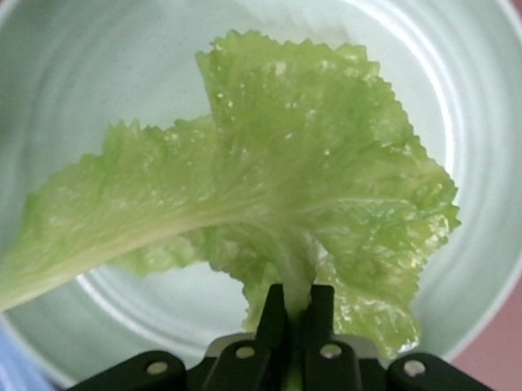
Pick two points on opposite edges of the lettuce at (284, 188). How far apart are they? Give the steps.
True size ~ 12.9 cm
Endpoints: (74, 164), (456, 209)
Apparent size = sqrt((456 - 74)**2 + (209 - 164)**2) = 385 px
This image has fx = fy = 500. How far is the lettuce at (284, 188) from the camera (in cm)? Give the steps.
Distance from the camera = focal length * true size / apparent size = 500 * 12.9 / 385 = 16.8 cm
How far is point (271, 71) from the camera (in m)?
0.17
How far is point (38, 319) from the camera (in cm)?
16.7
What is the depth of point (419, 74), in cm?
18.5
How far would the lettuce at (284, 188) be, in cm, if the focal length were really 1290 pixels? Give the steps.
Distance from the camera = focal length * true size / apparent size = 1290 * 12.9 / 385 = 43.2 cm
